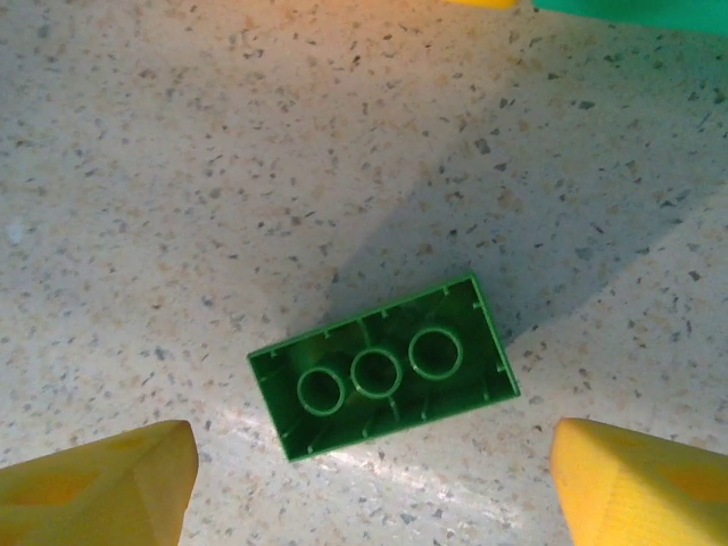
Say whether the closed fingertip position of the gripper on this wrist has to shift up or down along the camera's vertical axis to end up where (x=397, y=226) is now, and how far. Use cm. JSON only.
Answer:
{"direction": "up", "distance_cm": 4.9}

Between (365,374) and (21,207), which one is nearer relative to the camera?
(365,374)

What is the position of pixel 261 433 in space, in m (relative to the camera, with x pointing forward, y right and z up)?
(0.146, -0.034, -0.051)

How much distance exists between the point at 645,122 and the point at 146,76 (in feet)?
0.493

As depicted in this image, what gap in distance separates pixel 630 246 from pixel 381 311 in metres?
0.069

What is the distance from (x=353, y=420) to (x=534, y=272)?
6.4 cm

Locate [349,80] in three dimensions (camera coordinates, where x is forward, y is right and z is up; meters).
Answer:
(0.130, -0.005, 0.058)

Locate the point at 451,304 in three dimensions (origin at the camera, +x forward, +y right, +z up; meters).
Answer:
(0.115, 0.022, -0.007)

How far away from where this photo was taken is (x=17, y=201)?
16.0 centimetres

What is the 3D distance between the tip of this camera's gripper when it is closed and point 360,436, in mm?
23

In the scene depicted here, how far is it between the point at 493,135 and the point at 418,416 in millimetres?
78

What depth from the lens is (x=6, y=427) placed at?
17.0 centimetres

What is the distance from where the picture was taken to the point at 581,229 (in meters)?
0.120

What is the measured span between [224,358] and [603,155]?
12.8cm

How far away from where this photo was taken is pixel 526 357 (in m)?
0.126

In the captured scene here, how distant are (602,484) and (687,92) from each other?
99mm

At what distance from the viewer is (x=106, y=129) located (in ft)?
0.492

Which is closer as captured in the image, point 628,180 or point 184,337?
point 628,180

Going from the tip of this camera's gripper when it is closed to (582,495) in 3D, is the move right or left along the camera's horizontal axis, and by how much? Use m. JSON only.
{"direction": "right", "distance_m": 0.039}

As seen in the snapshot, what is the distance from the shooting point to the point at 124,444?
0.078 meters

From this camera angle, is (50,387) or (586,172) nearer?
(586,172)

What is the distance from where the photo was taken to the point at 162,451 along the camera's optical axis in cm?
7.9

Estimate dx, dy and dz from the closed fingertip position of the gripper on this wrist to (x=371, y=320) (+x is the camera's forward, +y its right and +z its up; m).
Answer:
(0.025, 0.000, 0.023)

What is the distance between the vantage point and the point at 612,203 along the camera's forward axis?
0.118 meters

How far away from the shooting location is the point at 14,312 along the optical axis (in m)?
0.165
